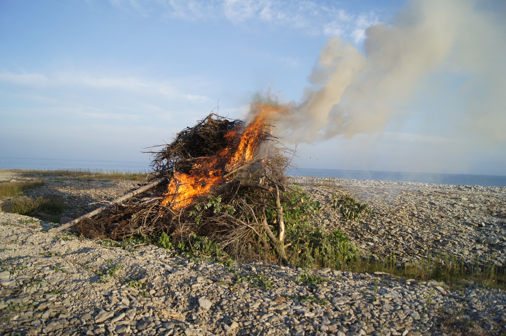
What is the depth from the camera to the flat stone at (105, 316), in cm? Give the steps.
Edge pixels: (94, 322), (113, 311)
Real span across the line of sight: about 21.8 cm
Apparent span = sqrt((113 - 94)^2 + (322 - 311)^2) = 22 px
Focal length: about 380 px
Depth = focal length * real span / apparent span = 380 * 21.8 / 22 = 376.5 cm
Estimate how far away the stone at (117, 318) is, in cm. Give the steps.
Edge pixels: (110, 322), (125, 314)
Real span across the line of sight: about 17.2 cm
Apparent span = sqrt((125 - 110)^2 + (322 - 314)^2) = 17 px
Depth = focal length * real span / apparent span = 380 * 17.2 / 17 = 384.5 cm
